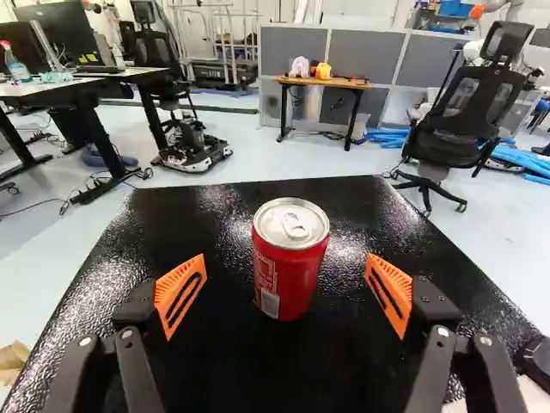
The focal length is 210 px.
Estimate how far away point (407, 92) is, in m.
2.53
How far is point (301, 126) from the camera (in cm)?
290.8
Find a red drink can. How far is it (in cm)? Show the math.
Location: (288, 274)
Edge pixels: (253, 259), (322, 259)
Apparent size = 322 - 253 = 69 px
Physical size ~ 5.1 cm
Depth = focal length * physical size / apparent size = 210 * 5.1 / 69 = 15.5 cm
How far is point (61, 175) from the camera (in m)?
1.87
